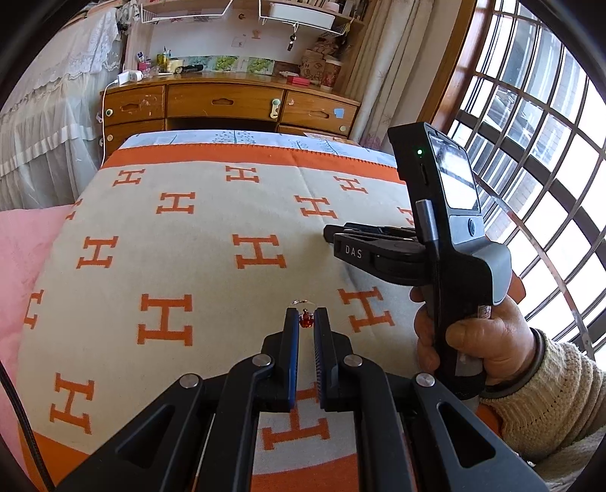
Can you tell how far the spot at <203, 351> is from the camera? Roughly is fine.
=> 15 centimetres
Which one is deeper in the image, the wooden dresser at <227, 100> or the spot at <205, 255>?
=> the wooden dresser at <227, 100>
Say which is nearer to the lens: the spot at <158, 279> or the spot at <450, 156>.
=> the spot at <450, 156>
